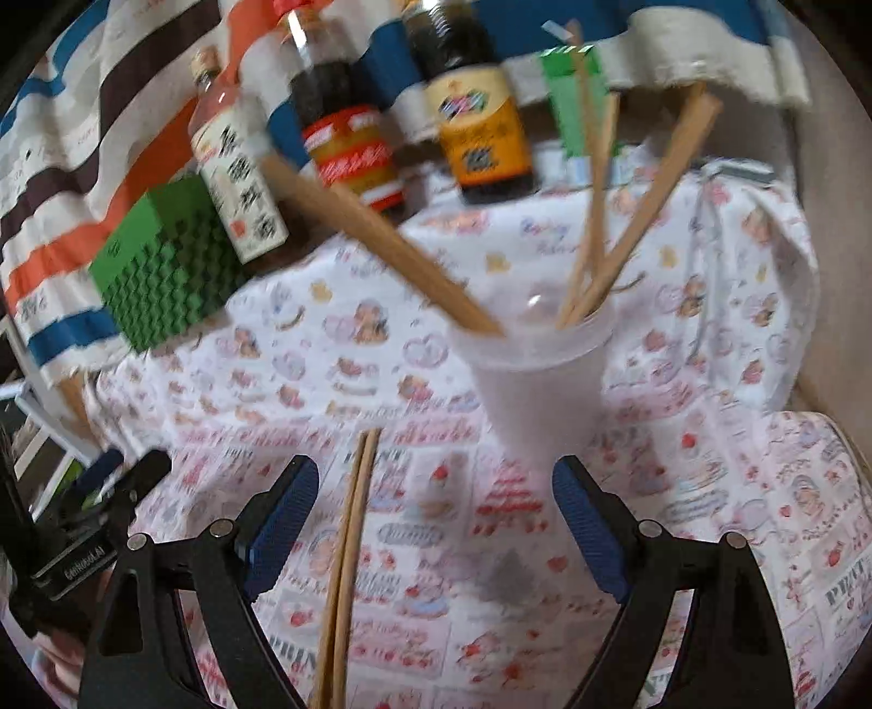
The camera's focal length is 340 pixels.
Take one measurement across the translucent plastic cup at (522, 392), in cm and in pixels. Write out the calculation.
Physical size ≈ 12.0 cm
Edges: (513, 455), (538, 282)
Size in pixels = sqrt((538 - 513)^2 + (455 - 282)^2) = 175 px
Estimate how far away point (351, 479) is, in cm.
23.8
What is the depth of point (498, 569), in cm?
15.7
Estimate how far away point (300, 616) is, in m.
0.153
